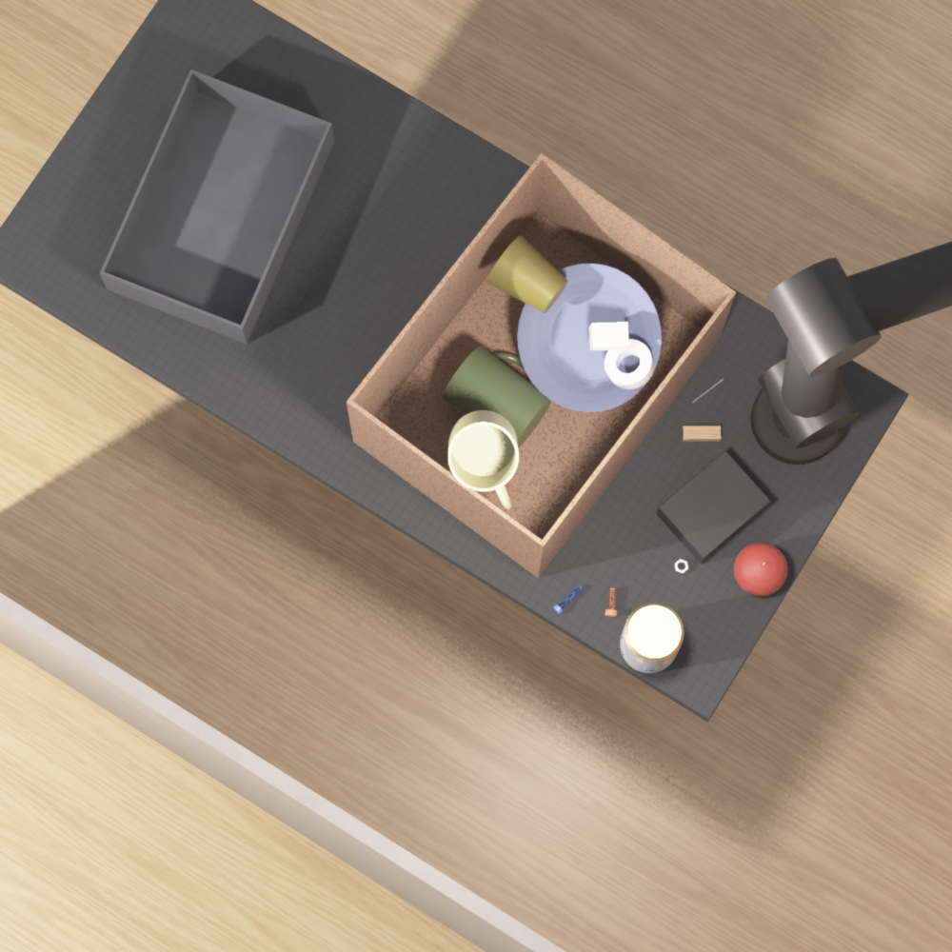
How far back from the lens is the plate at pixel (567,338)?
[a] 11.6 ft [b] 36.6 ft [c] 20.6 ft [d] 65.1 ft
[a]
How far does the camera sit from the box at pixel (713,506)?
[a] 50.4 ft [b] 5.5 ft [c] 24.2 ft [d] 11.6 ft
[d]
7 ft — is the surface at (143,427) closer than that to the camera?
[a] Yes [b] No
[b]
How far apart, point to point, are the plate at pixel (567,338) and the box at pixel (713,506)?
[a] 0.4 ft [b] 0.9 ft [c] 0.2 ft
[b]
